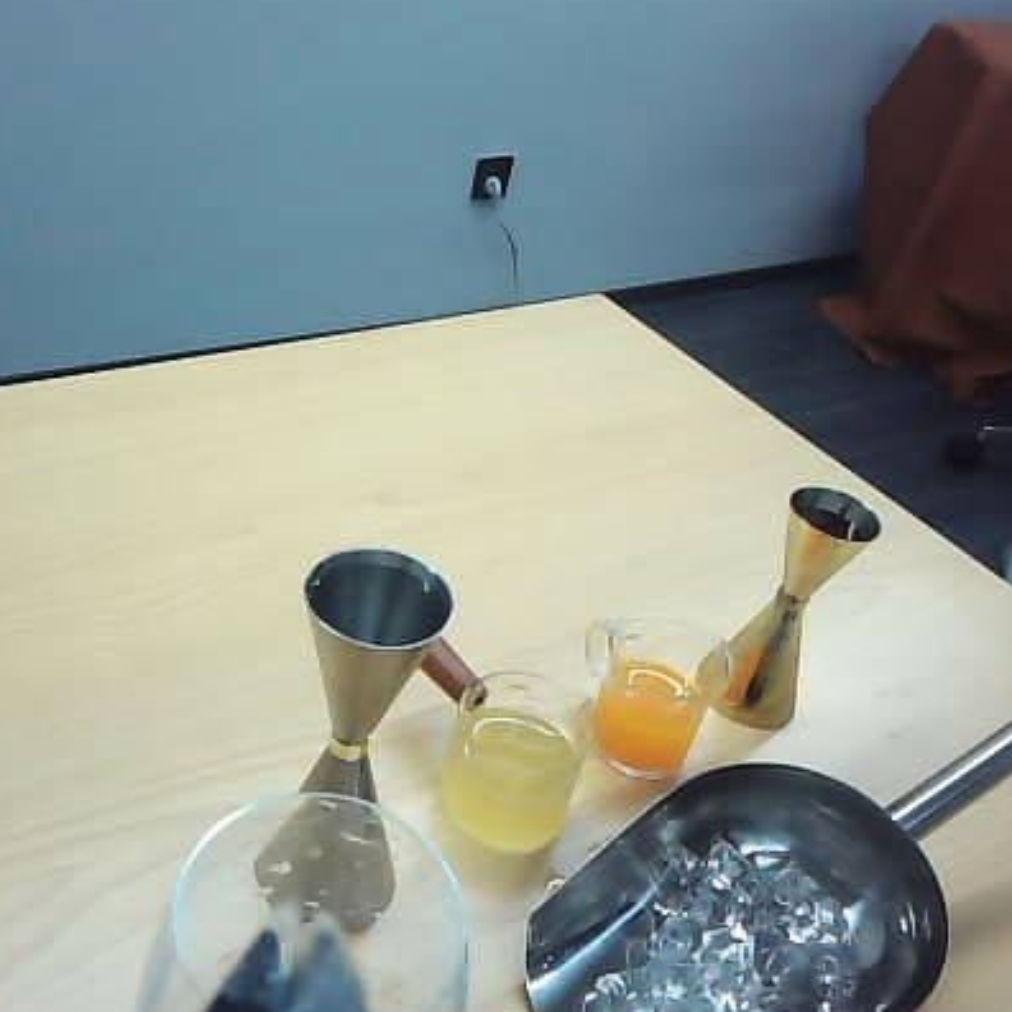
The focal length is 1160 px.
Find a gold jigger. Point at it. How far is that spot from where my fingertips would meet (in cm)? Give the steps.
Where the fingertips would meet: pixel (289, 981), depth: about 9.5 cm
Gold jigger: pixel (831, 525), depth: about 55.5 cm
Ahead = object depth - fingertip depth = 55.5 - 9.5 = 46.0 cm
Right of the fingertips: about 21.4 cm
Down from the fingertips: about -3.4 cm
Total distance = sqrt(ahead^2 + right^2 + down^2) = sqrt(46.0^2 + 21.4^2 + (-3.4)^2) = 50.8 cm
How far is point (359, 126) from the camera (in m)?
2.095
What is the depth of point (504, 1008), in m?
0.460
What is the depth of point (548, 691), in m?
0.544
